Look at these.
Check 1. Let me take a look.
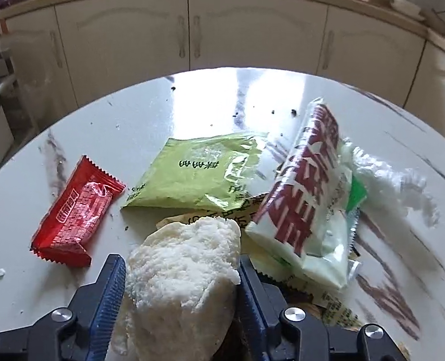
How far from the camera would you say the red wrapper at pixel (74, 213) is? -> 0.152 metres
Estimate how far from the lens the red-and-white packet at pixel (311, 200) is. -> 0.138 metres
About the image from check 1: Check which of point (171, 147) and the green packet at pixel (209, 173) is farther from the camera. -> point (171, 147)
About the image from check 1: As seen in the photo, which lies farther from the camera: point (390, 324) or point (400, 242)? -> point (400, 242)
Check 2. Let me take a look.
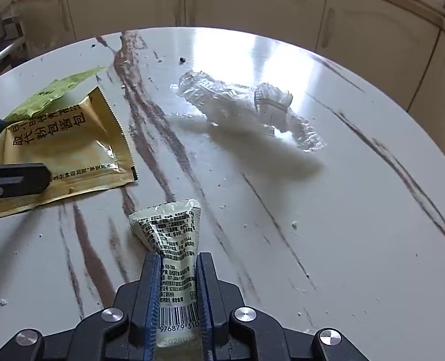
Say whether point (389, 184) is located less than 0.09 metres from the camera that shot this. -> no
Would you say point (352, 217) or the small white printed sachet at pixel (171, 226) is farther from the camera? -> point (352, 217)
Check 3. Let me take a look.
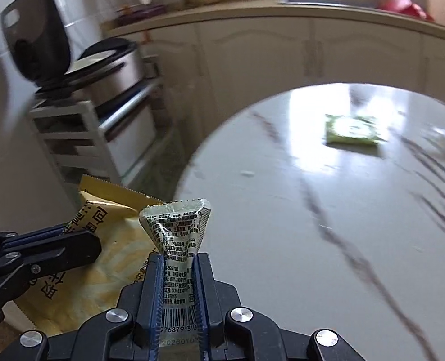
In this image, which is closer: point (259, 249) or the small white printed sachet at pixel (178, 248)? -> the small white printed sachet at pixel (178, 248)
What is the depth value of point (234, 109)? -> 1.157 metres
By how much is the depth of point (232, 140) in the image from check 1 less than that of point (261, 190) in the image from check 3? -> 0.068 metres
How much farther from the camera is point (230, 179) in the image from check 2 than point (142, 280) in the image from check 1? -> 0.071 metres
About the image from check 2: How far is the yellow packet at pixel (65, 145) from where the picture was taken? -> 0.162 metres
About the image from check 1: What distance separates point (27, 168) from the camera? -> 0.193 metres
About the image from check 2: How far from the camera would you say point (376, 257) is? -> 0.142 metres
